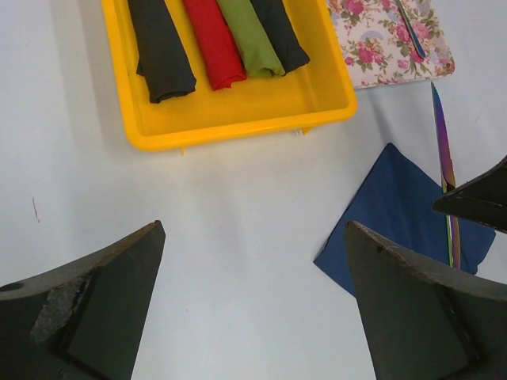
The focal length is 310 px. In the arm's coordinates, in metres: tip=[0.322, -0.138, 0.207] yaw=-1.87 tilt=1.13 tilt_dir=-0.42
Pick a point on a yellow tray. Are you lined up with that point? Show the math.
Yellow tray: at (314, 96)
Going straight down, the gripper lands at: (211, 250)
Offset right in the image ≈ 0.125 m
Offset up in the image ≈ 0.196 m
Image right, in the arm's axes = (cos(yaw), sin(yaw)) = (cos(-1.87), sin(-1.87)) = (-0.295, -0.956)
Image up, in the arm's axes = (-sin(yaw), cos(yaw)) = (0.956, -0.295)
Move = offset right × image right + offset up × image up = 0.125 × (-0.295, -0.956) + 0.196 × (0.956, -0.295) = (0.151, -0.177) m
New position = tip + move = (0.322, -0.138) + (0.151, -0.177) = (0.473, -0.315) m
Length of the move = √(0.151² + (-0.177)²) = 0.233 m
Lined up (within 0.02 m)? 0.233 ≥ 0.02, so no
